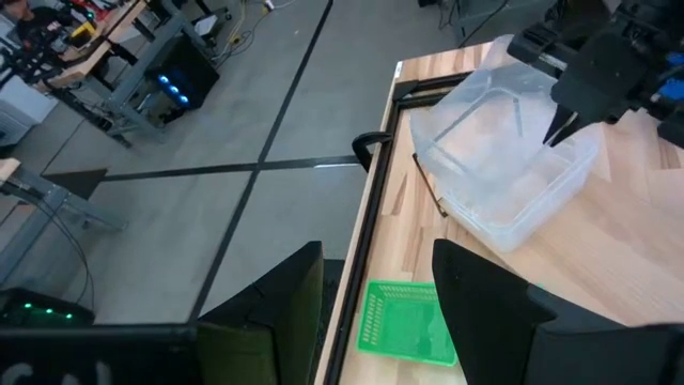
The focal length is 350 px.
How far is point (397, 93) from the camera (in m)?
0.879
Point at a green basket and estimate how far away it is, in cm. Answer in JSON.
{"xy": [402, 332], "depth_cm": 56.8}
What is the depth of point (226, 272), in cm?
203.8
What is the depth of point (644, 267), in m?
0.442
